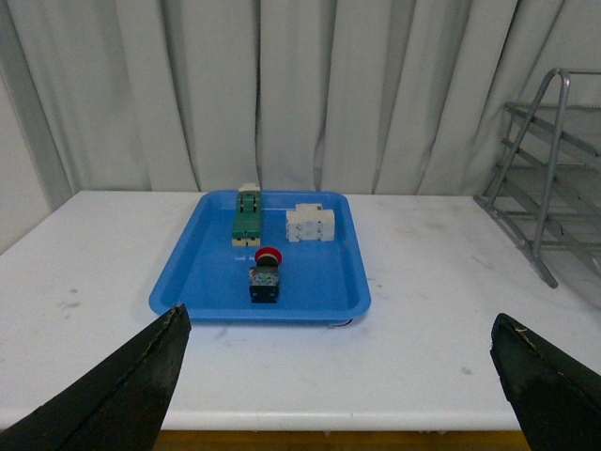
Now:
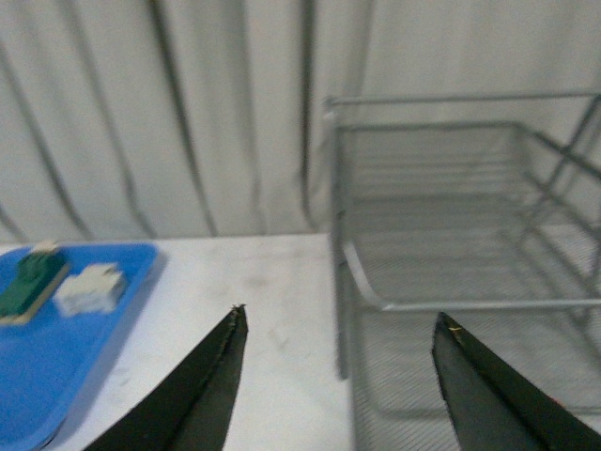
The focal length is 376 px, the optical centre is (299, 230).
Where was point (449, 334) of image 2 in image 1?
on the gripper
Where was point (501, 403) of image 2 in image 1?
on the gripper
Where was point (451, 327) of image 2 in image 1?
on the gripper
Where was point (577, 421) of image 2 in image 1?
on the gripper
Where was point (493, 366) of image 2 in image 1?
on the gripper
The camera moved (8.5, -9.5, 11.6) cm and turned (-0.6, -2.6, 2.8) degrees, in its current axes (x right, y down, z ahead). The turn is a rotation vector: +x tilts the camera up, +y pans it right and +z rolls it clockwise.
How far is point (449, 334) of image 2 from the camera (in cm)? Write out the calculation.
In image 1: it moves with the camera, so can't triangulate
Depth ≈ 8.9 cm
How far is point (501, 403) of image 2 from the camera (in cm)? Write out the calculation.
In image 1: it moves with the camera, so can't triangulate
Depth ≈ 7.0 cm
